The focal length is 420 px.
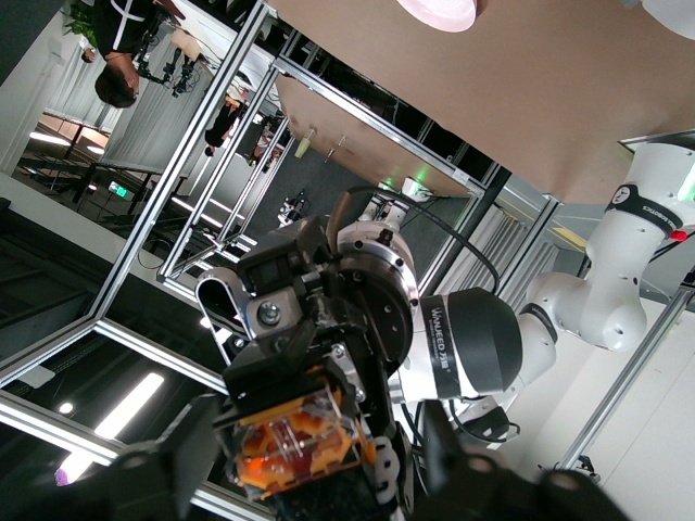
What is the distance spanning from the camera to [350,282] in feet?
0.845

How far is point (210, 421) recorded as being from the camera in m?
0.147

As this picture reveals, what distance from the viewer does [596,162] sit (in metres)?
1.026

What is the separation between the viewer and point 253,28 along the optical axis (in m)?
1.435

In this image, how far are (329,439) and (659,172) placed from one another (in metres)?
0.779

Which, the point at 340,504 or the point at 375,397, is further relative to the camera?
the point at 375,397

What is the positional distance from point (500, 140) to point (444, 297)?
1059mm

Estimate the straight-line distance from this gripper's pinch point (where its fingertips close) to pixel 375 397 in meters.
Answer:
0.044

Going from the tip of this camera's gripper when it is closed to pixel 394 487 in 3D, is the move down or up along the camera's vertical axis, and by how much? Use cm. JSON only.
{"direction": "down", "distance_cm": 2.4}

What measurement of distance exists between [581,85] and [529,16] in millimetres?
179

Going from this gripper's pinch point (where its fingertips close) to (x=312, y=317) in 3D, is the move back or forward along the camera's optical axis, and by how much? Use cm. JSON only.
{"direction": "forward", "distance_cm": 2.5}

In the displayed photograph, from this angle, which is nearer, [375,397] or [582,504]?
[582,504]

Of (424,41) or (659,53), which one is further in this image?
(424,41)

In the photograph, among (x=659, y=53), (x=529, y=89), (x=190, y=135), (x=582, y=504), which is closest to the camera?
(x=582, y=504)

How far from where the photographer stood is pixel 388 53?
1.100 metres

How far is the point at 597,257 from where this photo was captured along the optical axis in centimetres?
69.6

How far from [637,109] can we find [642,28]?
0.686 ft

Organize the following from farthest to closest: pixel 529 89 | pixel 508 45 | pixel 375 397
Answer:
pixel 529 89 → pixel 508 45 → pixel 375 397

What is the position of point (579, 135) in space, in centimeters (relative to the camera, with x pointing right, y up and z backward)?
(51.8, 28.7, -94.2)

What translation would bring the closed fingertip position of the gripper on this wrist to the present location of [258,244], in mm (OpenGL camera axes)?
(-37, 69, -56)

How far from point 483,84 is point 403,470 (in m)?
0.975

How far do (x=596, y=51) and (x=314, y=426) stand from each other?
2.483 feet

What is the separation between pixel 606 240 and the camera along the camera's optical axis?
2.277 ft

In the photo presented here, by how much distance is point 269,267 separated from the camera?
200 mm

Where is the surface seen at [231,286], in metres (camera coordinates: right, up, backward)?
(-0.058, -0.012, -0.206)

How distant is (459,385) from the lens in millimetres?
329

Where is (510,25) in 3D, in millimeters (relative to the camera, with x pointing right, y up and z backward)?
(273, 403, -708)
